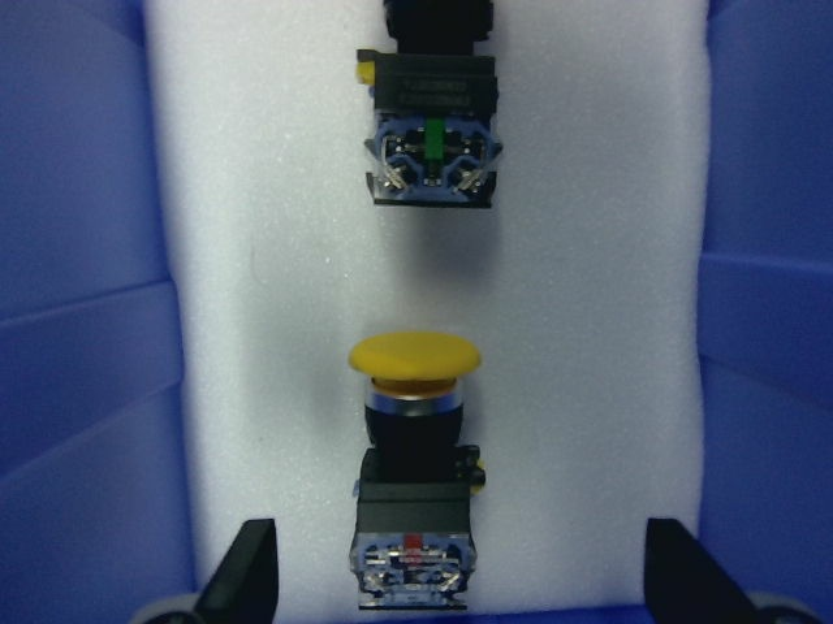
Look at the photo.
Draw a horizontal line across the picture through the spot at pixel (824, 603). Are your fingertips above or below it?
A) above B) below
A) above
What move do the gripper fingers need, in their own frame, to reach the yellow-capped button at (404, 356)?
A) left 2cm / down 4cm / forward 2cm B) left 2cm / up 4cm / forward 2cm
B) left 2cm / up 4cm / forward 2cm
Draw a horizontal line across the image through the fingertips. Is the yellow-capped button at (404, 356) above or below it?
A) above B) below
A) above
